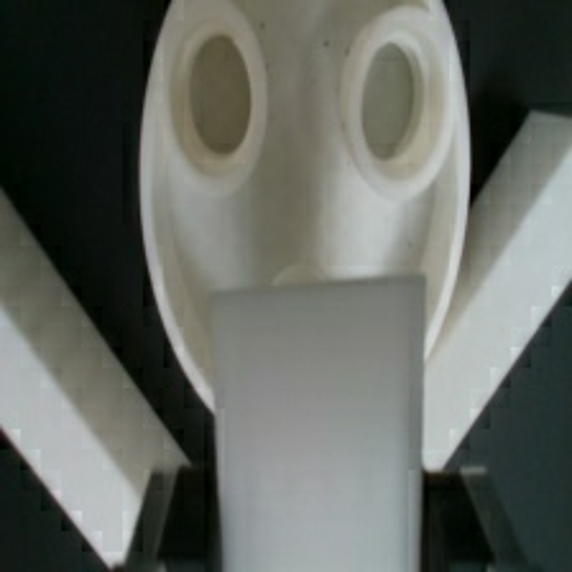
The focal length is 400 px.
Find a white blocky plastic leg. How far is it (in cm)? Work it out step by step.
Position in the image: (317, 389)
Endpoints: (218, 425), (420, 425)
Span in pixels = 420 − 218 = 202 px
Actual span ≈ 3.9 cm
Depth = focal length × actual span ÷ span in pixels = 400 × 3.9 ÷ 202 = 7.7 cm
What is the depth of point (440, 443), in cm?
13.7
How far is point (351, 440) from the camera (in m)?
0.078
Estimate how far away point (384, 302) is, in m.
0.077
